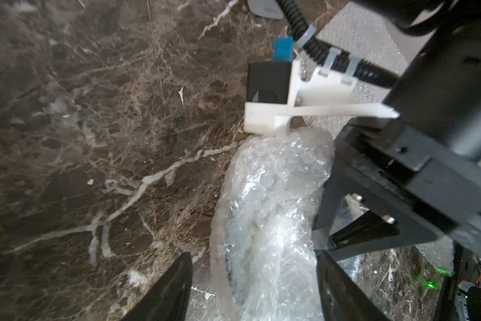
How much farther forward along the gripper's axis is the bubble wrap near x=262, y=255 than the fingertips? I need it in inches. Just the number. 0.8
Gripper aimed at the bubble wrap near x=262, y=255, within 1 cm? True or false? false
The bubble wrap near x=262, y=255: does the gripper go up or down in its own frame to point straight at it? down
